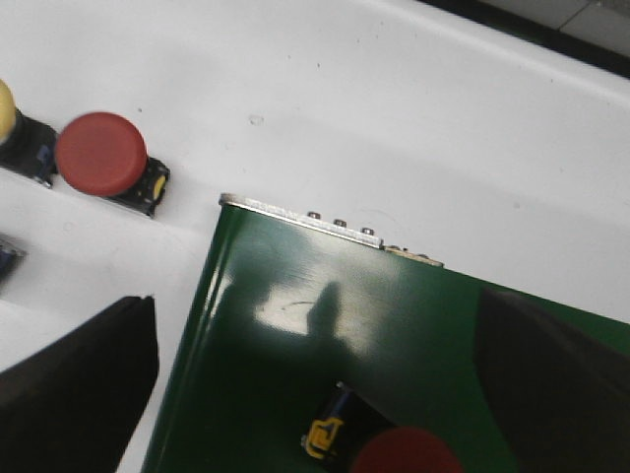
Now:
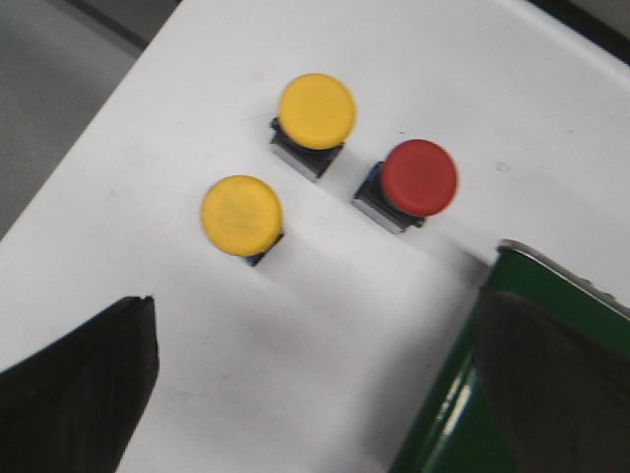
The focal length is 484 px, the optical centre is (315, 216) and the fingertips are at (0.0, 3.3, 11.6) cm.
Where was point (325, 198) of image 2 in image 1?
[68, 201]
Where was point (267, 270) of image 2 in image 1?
[18, 297]
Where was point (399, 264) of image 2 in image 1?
[165, 249]
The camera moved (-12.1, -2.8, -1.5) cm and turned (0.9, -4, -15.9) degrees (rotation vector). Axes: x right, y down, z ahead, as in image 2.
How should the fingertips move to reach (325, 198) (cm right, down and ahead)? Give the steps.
Match in image 1: (68, 201)
Lens distortion: small
With the camera's turn undone = (68, 201) rotated by (-0.9, 4, 15.9) degrees = (121, 149)
Shift in x = 121 − 325 = -204 px
Pixels from centre = 121 − 315 = -194 px
Depth = (focal length × move right − pixels from centre × move ahead) / shift = (484 × (-12.1) − (-194) × (-1.5)) / (-204) = (-5856.4 − 291) / (-204) = -6147.4 / (-204) = 30.1 cm
Right of the camera = (x − centre x) × depth / focal length = (325 − 315) × 30.1 / 484 = 0.6 cm
Down from the camera = (y − centre y) × depth / focal length = (198 − 216) × 30.1 / 484 = -1.1 cm
From the fingertips = (right, down, depth) − fingertips = (0.6, -1.1, 30.1) − (0.0, 3.3, 11.6) = (0.6, -4.4, 18.5) cm
Between the fingers? no
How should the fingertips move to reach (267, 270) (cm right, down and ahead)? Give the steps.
Match in image 1: (18, 297)
Lens distortion: small
With the camera's turn undone = (18, 297) rotated by (-0.9, 4, 15.9) degrees = (51, 225)
Shift in x = 51 − 267 = -216 px
Pixels from centre = 51 − 315 = -264 px
Depth = (focal length × move right − pixels from centre × move ahead) / shift = (484 × (-12.1) − (-264) × (-1.5)) / (-216) = (-5856.4 − 396) / (-216) = -6252.4 / (-216) = 28.9 cm
Right of the camera = (x − centre x) × depth / focal length = (267 − 315) × 28.9 / 484 = -2.9 cm
Down from the camera = (y − centre y) × depth / focal length = (270 − 216) × 28.9 / 484 = 3.2 cm
From the fingertips = (right, down, depth) − fingertips = (-2.9, 3.2, 28.9) − (0.0, 3.3, 11.6) = (-2.9, -0.1, 17.3) cm
Between the fingers? no
